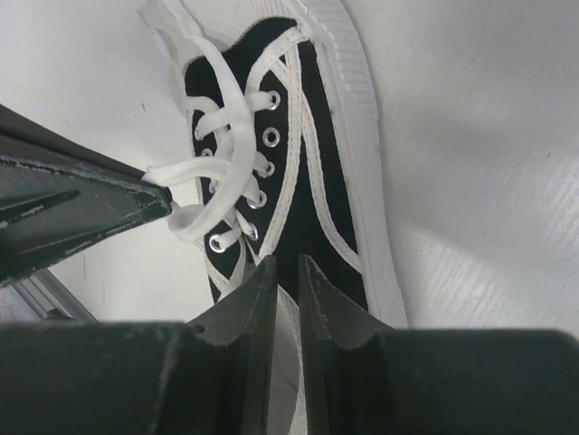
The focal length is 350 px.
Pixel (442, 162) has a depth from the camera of 0.164 m.
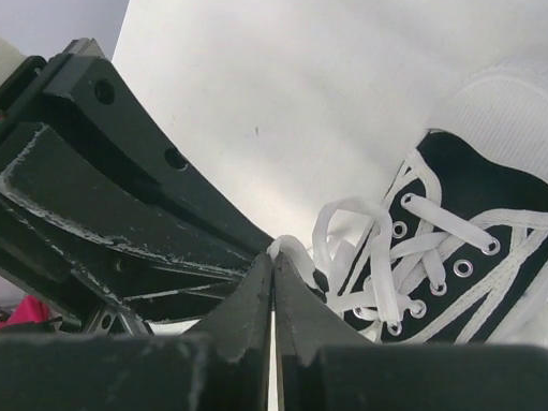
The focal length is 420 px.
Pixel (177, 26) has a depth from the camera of 0.444 m.
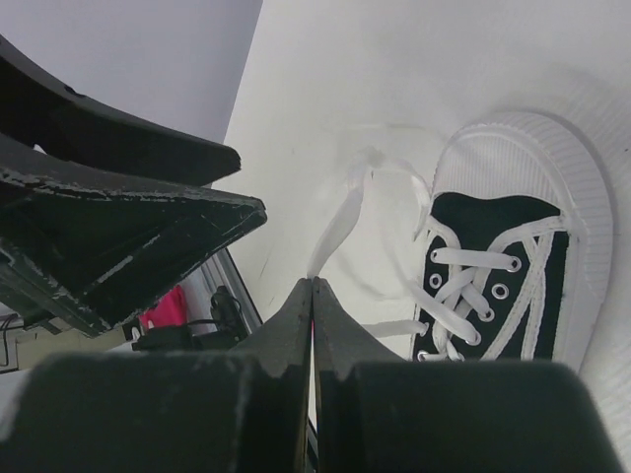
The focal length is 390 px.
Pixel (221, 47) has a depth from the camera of 0.565 m.
